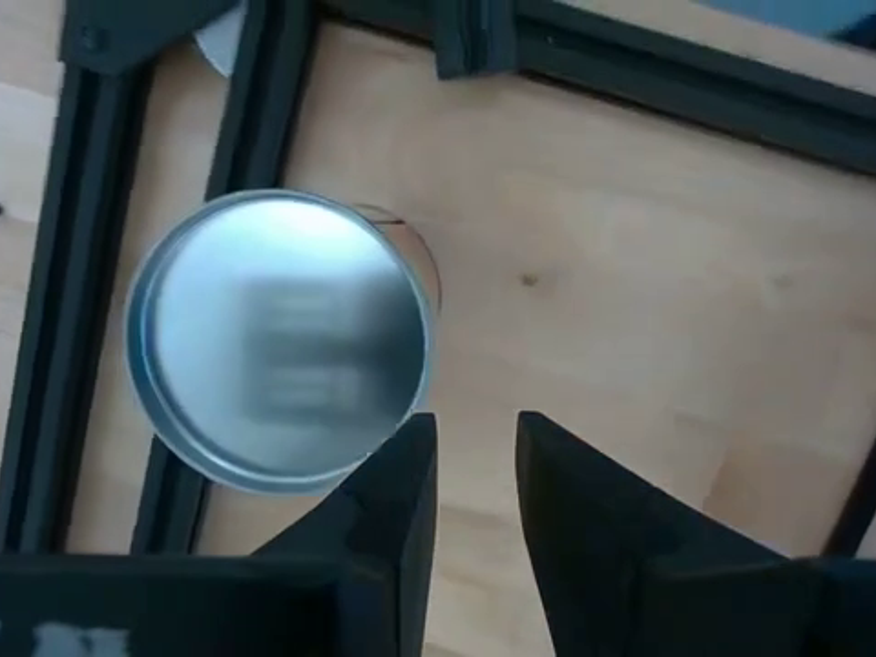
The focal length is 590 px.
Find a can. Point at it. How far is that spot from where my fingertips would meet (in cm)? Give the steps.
Where the fingertips would meet: at (470, 437), depth ≈ 11.0 cm
Can: at (287, 298), depth ≈ 12.7 cm
Ahead = object depth − fingertip depth = 12.7 − 11.0 = 1.7 cm
Right of the fingertips ≈ -3.8 cm
Down from the fingertips ≈ -2.7 cm
Total distance = √(ahead² + right² + down²) = √(1.7² + (-3.8)² + (-2.7)²) = 5.0 cm
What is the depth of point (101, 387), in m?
0.235
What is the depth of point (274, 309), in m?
0.128
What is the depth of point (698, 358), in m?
0.220
